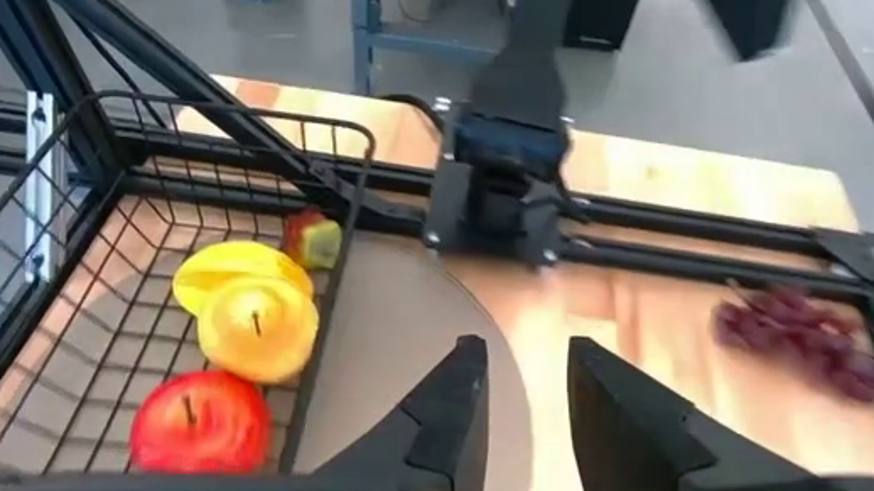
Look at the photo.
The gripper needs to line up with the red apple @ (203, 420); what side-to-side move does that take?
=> Left by 17.0 cm
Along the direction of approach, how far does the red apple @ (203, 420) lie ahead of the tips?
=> Approx. 17.7 cm
